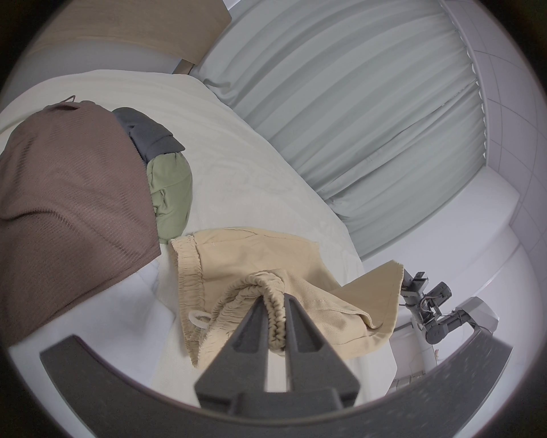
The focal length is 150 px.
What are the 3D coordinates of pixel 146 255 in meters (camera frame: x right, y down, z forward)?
(-0.134, 0.037, 0.123)

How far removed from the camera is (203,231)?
201 millimetres

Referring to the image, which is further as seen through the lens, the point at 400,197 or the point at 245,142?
the point at 400,197

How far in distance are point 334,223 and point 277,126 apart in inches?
33.64

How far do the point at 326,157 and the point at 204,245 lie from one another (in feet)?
4.00

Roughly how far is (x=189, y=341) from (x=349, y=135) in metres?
1.35

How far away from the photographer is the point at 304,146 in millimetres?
1062

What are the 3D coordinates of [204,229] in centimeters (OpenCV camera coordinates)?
(-11.3, 1.6, 23.0)

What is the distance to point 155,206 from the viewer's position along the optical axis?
15.5cm

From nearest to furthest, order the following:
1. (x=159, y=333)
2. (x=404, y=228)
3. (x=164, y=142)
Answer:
(x=159, y=333) < (x=164, y=142) < (x=404, y=228)

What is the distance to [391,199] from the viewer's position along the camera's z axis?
130.2 cm

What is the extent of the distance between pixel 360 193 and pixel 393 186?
37.9 cm

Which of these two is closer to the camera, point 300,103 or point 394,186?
point 300,103

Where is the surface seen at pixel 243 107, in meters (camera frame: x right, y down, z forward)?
(-0.207, -0.778, 0.864)

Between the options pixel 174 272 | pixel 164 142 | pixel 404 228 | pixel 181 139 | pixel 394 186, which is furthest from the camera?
pixel 404 228

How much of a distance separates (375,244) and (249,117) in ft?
6.72

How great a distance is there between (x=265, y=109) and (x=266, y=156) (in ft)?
1.50

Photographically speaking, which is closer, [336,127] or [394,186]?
[336,127]

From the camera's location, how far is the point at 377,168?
1127 mm

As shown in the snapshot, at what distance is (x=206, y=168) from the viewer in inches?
12.27

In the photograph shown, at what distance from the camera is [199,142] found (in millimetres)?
342

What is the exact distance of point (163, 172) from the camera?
0.17 m

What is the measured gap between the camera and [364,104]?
0.80m
